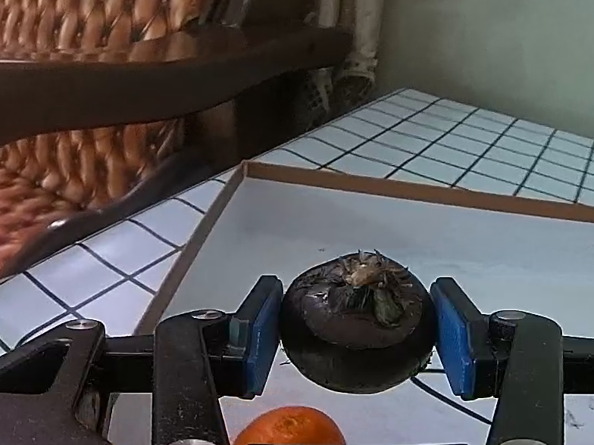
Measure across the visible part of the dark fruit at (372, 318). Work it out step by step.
Physical span ≈ 3.5 cm
Edge pixels: (287, 354), (428, 295)
Span in pixels = √((428 − 287)² + (354 − 295)²) = 153 px
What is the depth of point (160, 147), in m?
0.581
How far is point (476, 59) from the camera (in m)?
0.679
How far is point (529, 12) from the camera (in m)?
0.634
